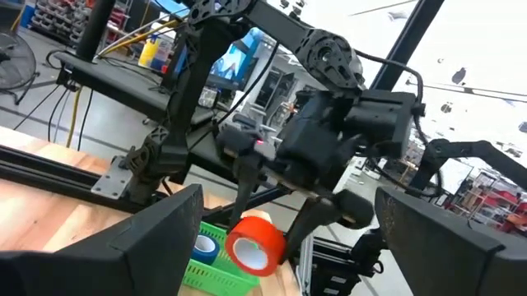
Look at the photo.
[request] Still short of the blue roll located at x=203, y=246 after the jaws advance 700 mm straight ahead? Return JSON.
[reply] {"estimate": false}
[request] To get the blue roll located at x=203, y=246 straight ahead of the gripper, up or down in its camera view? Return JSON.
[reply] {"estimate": "down"}
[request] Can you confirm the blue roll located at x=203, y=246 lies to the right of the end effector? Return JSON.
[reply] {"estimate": false}
